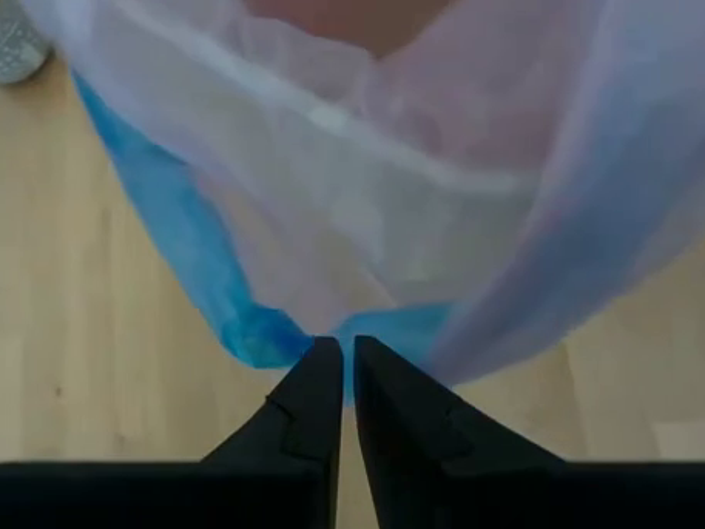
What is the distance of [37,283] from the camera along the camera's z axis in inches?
16.48

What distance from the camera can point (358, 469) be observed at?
353 millimetres

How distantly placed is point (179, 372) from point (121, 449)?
77 millimetres

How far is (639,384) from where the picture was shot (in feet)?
1.165

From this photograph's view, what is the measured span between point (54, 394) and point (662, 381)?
1.514ft

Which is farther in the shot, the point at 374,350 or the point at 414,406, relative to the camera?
the point at 374,350

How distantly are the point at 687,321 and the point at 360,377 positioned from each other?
34.9 cm

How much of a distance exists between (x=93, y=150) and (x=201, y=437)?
0.913 feet

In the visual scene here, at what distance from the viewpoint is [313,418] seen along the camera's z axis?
0.221 ft

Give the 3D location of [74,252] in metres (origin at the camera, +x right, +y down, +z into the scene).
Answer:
(-0.247, -0.011, 0.422)

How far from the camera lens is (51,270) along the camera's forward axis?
0.420 metres

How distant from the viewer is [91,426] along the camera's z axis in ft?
1.267

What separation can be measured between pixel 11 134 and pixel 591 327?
1.760ft

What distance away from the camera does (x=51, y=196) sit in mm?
436

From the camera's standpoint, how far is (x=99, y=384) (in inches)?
15.48

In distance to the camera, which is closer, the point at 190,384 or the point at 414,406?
the point at 414,406

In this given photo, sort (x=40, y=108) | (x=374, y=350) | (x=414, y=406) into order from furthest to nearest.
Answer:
(x=40, y=108)
(x=374, y=350)
(x=414, y=406)

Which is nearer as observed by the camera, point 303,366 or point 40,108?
point 303,366

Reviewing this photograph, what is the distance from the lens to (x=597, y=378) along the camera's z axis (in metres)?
0.358

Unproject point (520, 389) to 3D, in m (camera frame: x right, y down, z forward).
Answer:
(0.117, 0.088, 0.362)

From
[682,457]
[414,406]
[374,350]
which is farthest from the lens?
[682,457]

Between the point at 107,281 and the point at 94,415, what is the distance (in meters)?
0.112

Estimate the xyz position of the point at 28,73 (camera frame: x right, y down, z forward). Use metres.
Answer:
(-0.314, -0.186, 0.454)
